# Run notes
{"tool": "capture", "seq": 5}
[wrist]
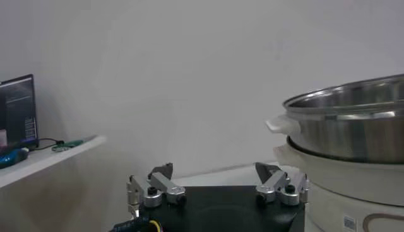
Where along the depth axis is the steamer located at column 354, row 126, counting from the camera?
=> About 255 mm.
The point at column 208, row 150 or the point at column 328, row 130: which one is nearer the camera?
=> The point at column 328, row 130, by the look of it.
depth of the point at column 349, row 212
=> Estimated at 290 mm.
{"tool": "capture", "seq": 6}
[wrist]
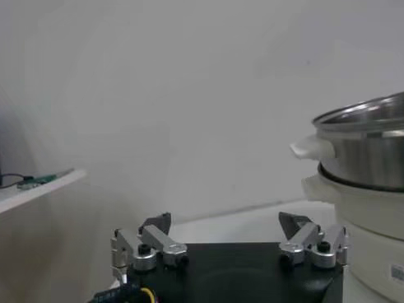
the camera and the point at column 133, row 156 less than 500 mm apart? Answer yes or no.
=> No
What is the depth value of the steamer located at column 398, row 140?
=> Roughly 247 mm.
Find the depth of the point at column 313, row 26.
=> Around 607 mm.
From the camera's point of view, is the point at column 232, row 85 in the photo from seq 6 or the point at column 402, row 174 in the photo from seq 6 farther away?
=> The point at column 232, row 85 in the photo from seq 6 is further.
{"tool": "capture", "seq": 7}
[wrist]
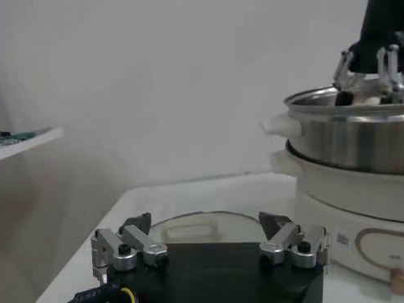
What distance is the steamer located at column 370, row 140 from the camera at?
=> Somewhere near 291 mm.
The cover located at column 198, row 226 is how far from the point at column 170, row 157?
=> Just about 358 mm.
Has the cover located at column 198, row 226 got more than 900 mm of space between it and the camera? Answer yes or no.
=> No
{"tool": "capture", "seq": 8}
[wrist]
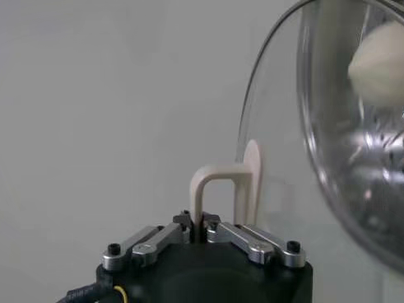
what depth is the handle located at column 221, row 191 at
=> The camera is 550 mm from the handle located at column 221, row 191.
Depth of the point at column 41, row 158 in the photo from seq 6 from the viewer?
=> Maybe 798 mm.
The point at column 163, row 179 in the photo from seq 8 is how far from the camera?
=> Somewhere near 542 mm.
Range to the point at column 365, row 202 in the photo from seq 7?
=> 317 mm.
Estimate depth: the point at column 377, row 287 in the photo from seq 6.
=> 315 mm, roughly.
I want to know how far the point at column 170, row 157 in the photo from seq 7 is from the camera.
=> Close to 759 mm.
